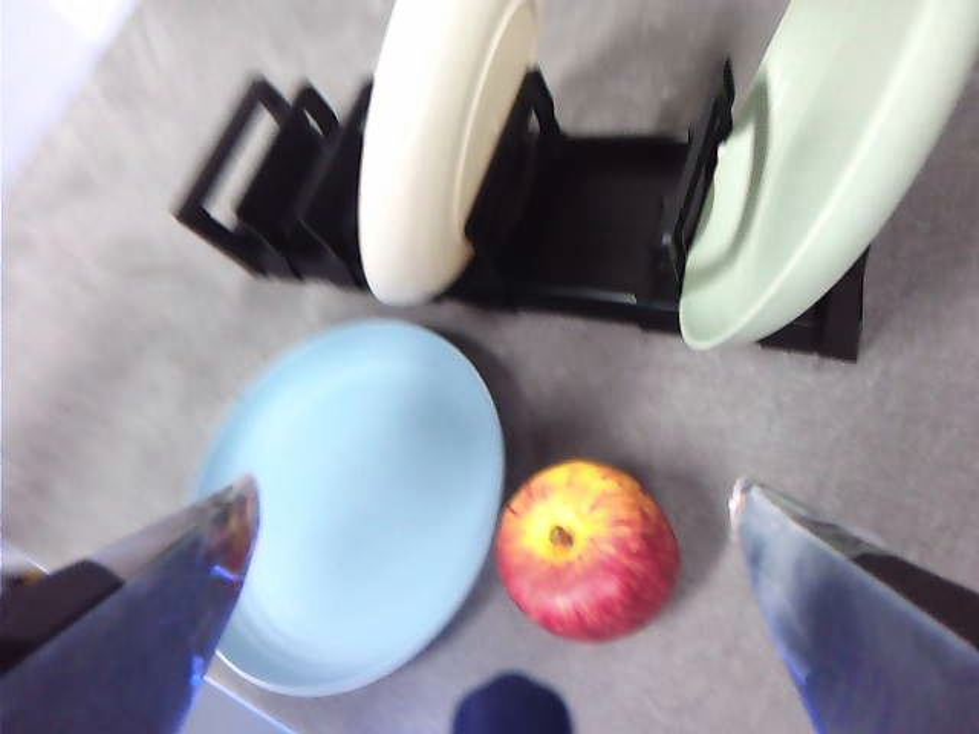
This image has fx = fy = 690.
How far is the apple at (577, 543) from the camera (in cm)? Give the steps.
Actual size ≈ 7.2 cm
Opposite edges: (521, 487), (651, 617)
Size in pixels = sqrt((651 - 521)^2 + (617 - 487)^2) = 184 px
Depth = focal length * actual size / size in pixels = 690 * 7.2 / 184 = 27.0 cm
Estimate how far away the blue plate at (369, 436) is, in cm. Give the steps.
Actual size ≈ 20.1 cm
Opposite edges: (331, 330), (378, 677)
Size in pixels = sqrt((378 - 331)^2 + (677 - 330)^2) = 350 px
Depth = focal length * actual size / size in pixels = 690 * 20.1 / 350 = 39.6 cm
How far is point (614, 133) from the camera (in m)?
0.431
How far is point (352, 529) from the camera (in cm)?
38.8
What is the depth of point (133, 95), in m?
0.725
